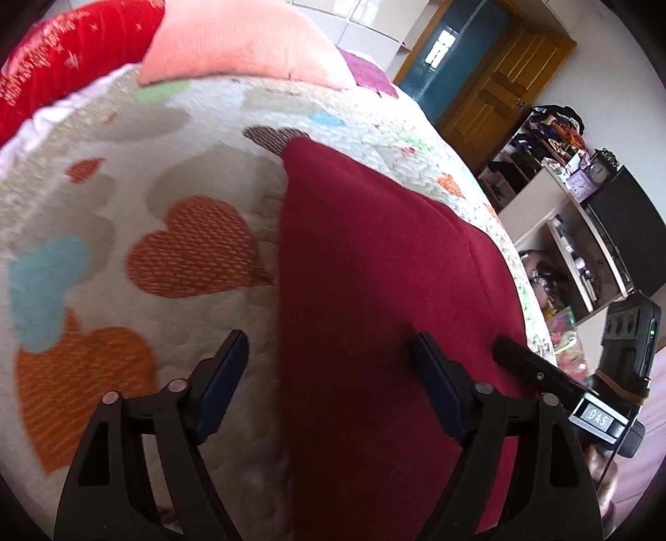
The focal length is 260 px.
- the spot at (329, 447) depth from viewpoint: 0.10 metres
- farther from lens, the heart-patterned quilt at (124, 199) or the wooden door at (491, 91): the wooden door
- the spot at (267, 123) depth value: 0.26 metres
